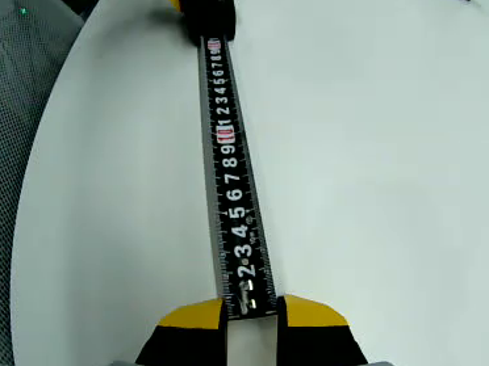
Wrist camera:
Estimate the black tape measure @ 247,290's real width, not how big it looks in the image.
2.5 cm

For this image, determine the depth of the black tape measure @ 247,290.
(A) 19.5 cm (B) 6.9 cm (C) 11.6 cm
C

